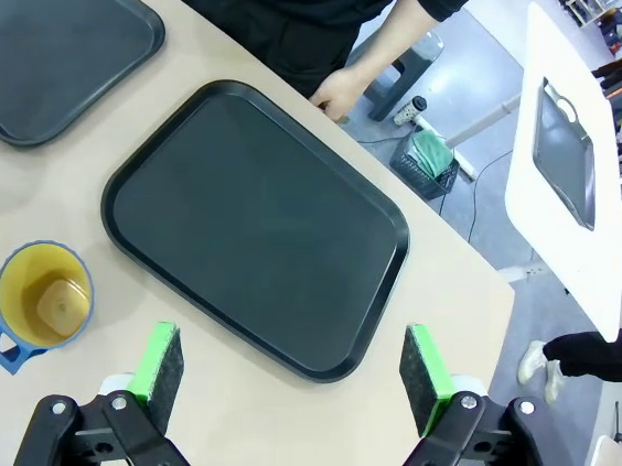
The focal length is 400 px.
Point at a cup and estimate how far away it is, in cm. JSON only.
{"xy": [44, 283], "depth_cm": 31.4}
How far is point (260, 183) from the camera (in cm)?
47.0
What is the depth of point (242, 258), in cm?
43.1
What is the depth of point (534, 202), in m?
0.740
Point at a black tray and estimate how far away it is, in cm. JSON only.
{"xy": [233, 204], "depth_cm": 44.6}
